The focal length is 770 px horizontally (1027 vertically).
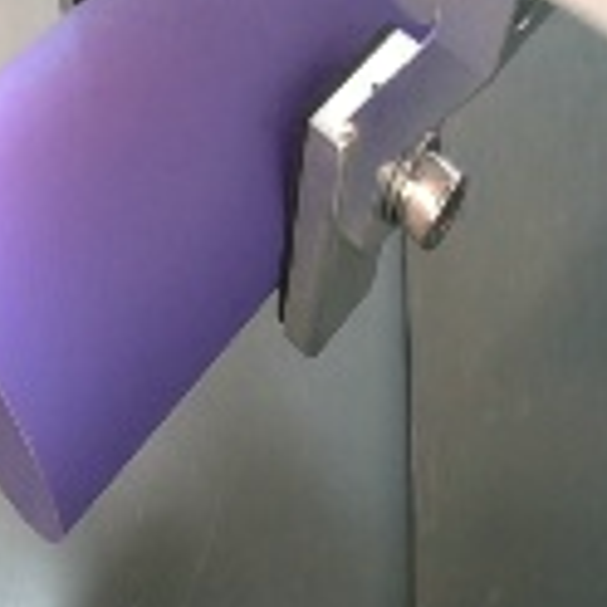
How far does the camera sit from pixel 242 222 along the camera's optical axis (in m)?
0.117

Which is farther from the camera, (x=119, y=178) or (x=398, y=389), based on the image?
(x=398, y=389)

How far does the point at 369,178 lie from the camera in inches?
4.26

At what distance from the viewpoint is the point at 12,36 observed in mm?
284

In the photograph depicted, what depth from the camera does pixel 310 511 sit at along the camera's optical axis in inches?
8.60

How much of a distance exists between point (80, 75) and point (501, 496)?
135 millimetres

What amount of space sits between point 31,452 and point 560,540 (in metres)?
0.130

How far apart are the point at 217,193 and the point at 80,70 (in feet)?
0.079

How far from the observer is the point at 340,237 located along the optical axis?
11.7 cm

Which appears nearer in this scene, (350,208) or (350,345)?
(350,208)

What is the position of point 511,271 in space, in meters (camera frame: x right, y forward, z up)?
(0.056, 0.221, 0.006)

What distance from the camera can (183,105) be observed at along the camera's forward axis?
0.360 feet

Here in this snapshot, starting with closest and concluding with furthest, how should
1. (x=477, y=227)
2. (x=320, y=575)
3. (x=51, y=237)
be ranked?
(x=51, y=237) → (x=320, y=575) → (x=477, y=227)

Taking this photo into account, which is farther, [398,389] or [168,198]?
[398,389]

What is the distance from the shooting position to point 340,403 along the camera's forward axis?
9.23 inches

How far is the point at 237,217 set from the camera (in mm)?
116

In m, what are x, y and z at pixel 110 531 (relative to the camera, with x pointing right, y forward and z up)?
(-0.054, 0.207, -0.048)

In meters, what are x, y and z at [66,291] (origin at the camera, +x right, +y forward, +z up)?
(-0.031, 0.098, 0.001)

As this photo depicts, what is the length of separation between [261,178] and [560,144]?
0.133m

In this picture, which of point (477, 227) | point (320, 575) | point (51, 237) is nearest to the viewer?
point (51, 237)

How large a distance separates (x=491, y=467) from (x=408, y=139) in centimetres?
11.0

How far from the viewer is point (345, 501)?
0.725 feet
